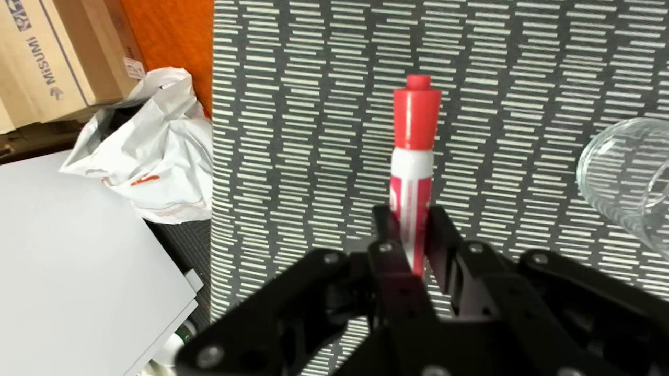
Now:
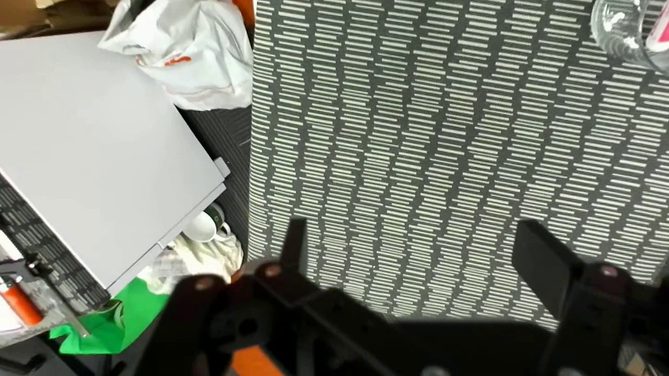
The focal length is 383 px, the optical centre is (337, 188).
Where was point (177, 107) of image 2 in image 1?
[147, 221]
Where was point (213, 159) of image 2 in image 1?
[184, 272]
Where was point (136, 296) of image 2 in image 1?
out of view
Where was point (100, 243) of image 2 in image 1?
out of view
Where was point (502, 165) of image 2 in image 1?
hidden
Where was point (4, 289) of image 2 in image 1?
out of view
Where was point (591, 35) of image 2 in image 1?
[580, 194]
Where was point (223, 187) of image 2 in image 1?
[195, 303]
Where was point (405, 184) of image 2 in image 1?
hidden
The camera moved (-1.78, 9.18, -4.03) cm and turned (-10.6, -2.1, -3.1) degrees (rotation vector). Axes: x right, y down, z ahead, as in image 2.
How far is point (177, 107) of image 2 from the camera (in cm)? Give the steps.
In image 1: (147, 221)
Lens distortion: small
Corrected for the turn = (147, 221) rotated by (10.6, 2.1, 3.1) degrees = (164, 140)
Disparity in y = 140 - 107 = 33 px
Pixels from centre = 140 - 188 = -48 px
Depth = (focal length × move down - pixels from centre × move ahead) / disparity = (383 × 9.18 - (-48) × (-4.03)) / 33 = (3515.94 - 193.44) / 33 = 3322.5 / 33 = 100.7 cm
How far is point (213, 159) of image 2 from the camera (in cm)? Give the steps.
In image 1: (184, 272)
Lens distortion: small
Corrected for the turn = (184, 272) rotated by (10.6, 2.1, 3.1) degrees = (201, 192)
Disparity in y = 192 - 159 = 33 px
Pixels from centre = 192 - 188 = 4 px
Depth = (focal length × move down - pixels from centre × move ahead) / disparity = (383 × 9.18 - 4 × (-4.03)) / 33 = (3515.94 - (-16.12)) / 33 = 3532.06 / 33 = 107.0 cm
